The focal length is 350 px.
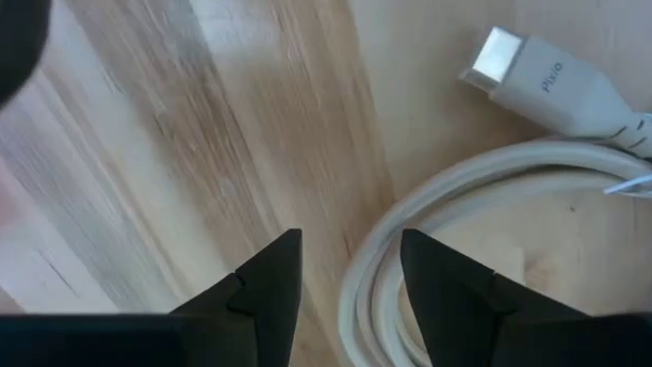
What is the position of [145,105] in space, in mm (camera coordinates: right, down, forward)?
(-59, -26, 112)

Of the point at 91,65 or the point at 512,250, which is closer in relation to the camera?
the point at 91,65

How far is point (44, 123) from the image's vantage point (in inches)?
4.54

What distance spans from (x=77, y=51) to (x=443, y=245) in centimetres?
12.3

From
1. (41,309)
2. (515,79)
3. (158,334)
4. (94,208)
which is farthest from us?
(41,309)

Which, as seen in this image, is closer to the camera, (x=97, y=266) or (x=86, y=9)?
(x=86, y=9)

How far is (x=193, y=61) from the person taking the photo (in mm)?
106

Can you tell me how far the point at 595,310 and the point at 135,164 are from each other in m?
0.200

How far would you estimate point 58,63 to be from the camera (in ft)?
0.349

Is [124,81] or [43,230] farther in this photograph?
[43,230]

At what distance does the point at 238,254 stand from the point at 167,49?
0.079m

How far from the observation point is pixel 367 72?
0.107m

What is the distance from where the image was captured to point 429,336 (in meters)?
0.086

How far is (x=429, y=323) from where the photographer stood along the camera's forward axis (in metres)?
0.086

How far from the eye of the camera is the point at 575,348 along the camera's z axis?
1.70 inches

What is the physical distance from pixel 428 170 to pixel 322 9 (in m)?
0.063

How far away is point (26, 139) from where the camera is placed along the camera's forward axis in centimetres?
11.8

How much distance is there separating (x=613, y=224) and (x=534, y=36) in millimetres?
87

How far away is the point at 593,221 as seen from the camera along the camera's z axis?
131 millimetres

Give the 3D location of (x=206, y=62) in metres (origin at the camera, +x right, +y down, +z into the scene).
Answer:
(-0.037, -0.037, 0.106)

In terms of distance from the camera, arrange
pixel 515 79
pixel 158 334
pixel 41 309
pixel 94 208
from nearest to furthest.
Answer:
pixel 158 334 < pixel 515 79 < pixel 94 208 < pixel 41 309

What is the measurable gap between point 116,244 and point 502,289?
0.140 meters

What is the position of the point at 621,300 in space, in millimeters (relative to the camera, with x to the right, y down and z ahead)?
(129, 51, 149)
